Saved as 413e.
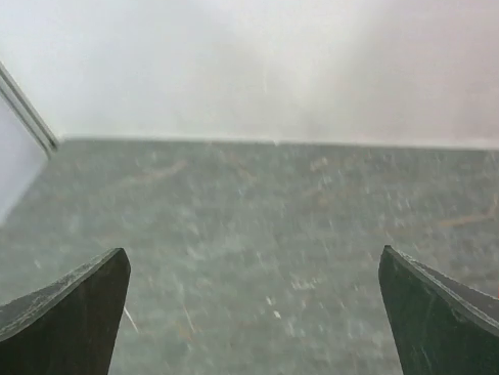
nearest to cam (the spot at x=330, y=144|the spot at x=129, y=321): The spot at x=129, y=321
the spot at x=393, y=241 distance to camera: 65.3 centimetres
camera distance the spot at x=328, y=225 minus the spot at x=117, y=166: -21.6 centimetres
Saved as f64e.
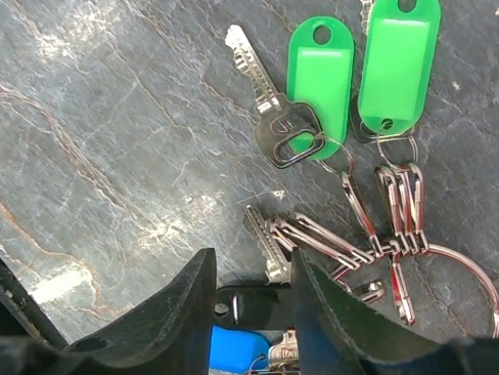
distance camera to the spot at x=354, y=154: 16.4 centimetres
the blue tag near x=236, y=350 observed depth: 19.3 centimetres
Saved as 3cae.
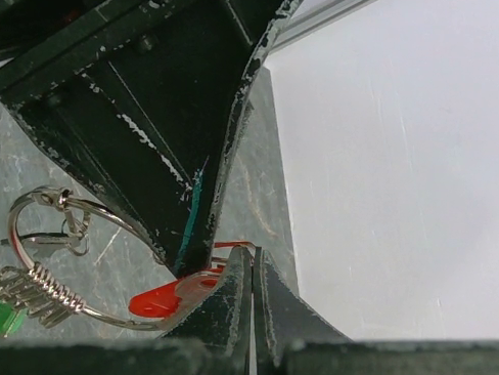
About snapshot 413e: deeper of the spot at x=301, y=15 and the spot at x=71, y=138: The spot at x=71, y=138
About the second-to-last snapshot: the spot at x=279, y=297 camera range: 18.3 centimetres
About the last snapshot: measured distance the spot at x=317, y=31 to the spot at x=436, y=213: 41.3 centimetres
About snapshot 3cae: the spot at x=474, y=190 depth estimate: 64.9 centimetres
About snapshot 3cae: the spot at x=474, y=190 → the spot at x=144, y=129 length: 63.8 centimetres
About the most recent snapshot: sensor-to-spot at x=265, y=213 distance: 75.9 centimetres
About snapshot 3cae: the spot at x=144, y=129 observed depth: 12.7 centimetres
